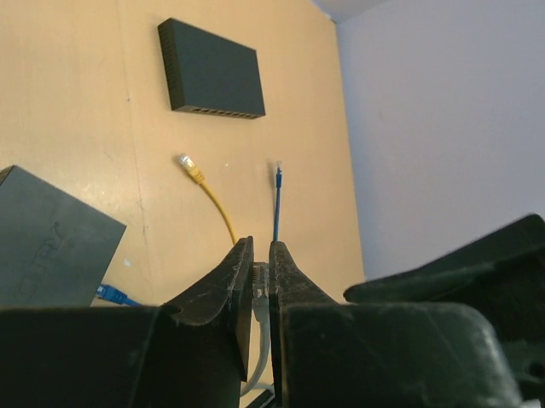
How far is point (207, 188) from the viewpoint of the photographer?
424 mm

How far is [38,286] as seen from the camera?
0.25 m

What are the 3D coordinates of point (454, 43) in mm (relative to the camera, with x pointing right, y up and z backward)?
(392, 346, -715)

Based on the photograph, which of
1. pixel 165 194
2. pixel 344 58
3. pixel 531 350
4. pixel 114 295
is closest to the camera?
pixel 531 350

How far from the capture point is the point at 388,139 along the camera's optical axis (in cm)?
81.0

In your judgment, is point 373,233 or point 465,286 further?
point 373,233

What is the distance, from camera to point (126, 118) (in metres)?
0.34

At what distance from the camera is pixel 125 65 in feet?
1.15

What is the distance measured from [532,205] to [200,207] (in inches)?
25.94

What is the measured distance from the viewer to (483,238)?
196 mm

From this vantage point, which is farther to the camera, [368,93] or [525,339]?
[368,93]

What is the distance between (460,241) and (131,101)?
71.6 cm

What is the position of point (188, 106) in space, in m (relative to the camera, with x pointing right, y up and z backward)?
(-0.097, 0.112, -0.388)

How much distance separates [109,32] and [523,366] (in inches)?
16.63

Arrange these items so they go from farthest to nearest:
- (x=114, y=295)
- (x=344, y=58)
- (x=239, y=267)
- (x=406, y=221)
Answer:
(x=344, y=58), (x=406, y=221), (x=114, y=295), (x=239, y=267)

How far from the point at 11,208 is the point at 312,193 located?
1.631ft

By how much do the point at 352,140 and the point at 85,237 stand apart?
0.71 metres

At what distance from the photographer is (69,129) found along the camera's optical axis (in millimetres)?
298

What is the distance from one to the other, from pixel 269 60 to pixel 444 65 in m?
0.42

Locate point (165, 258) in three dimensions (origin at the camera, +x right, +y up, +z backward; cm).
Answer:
(-11.8, -6.0, -36.8)

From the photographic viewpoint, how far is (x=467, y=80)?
70.7cm

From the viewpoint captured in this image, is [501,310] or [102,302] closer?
[501,310]

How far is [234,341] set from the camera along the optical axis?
3.01 inches
